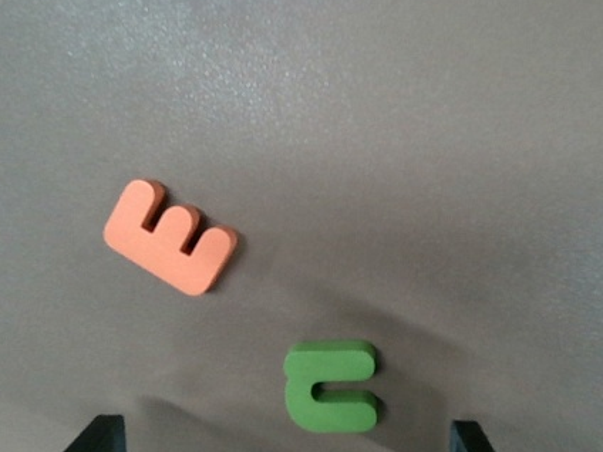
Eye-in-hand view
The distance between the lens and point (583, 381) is 145 millimeters.
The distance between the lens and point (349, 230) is 147 millimeters.
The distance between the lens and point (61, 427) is 165 millimeters.
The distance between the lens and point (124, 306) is 158 millimeters.
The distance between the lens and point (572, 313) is 143 millimeters.
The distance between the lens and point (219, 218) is 151 millimeters.
